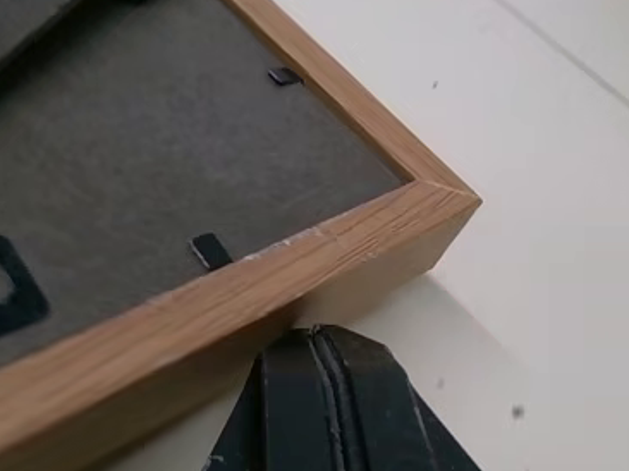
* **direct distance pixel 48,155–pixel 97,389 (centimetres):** 5
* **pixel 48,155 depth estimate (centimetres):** 11
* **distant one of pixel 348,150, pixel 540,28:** pixel 540,28
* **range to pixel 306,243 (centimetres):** 10
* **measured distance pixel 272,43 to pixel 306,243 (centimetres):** 6
